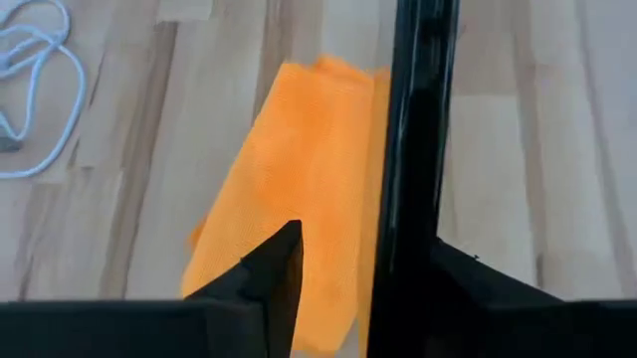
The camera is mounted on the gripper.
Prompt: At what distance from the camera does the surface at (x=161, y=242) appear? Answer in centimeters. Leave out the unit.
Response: 20.8

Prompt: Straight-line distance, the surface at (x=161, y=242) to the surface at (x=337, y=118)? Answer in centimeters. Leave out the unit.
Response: 13.7

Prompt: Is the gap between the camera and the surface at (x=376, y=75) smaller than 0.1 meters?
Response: no

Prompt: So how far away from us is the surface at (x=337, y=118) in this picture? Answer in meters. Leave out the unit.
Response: 0.194

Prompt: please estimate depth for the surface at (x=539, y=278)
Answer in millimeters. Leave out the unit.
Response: 182

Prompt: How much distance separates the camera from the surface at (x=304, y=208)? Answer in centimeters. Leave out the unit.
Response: 18.1

